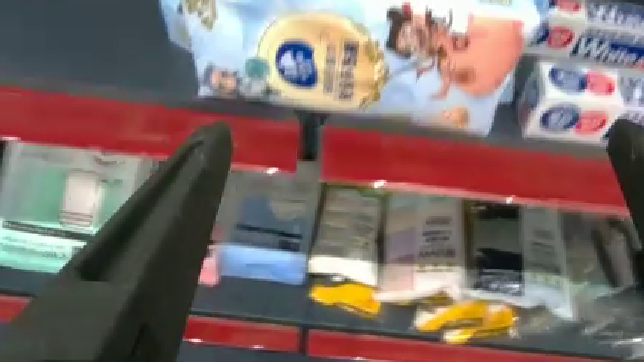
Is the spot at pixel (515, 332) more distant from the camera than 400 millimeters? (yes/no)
yes
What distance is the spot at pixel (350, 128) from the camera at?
338 millimeters
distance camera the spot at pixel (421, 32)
275 millimeters
